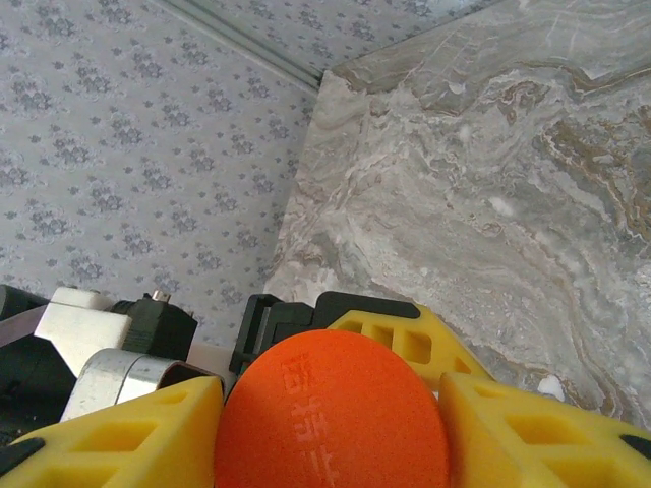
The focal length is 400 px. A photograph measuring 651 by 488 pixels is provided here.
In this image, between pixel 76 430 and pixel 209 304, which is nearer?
pixel 76 430

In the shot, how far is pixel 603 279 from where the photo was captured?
325 millimetres

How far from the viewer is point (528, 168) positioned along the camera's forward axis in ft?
1.309

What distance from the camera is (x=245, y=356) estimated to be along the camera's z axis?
15.8cm

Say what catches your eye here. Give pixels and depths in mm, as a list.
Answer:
- round orange cap (336,438): 76 mm

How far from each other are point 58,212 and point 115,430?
658 millimetres

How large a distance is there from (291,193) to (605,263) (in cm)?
54.2

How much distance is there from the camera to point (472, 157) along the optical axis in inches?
17.97

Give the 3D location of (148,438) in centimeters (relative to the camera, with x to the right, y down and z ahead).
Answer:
(-2.9, 3.2, 6.4)

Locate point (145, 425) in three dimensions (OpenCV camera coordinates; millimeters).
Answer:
(-32, 32, 69)

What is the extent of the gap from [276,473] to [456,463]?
0.037 m

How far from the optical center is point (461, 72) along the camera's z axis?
500 millimetres

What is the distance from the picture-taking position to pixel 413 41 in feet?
1.932

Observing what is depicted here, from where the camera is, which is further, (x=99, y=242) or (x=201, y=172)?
(x=201, y=172)

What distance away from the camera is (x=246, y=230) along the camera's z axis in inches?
31.18

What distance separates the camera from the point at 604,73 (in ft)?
1.190

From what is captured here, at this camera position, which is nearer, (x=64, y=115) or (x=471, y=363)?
(x=471, y=363)

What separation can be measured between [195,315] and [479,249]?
0.540m
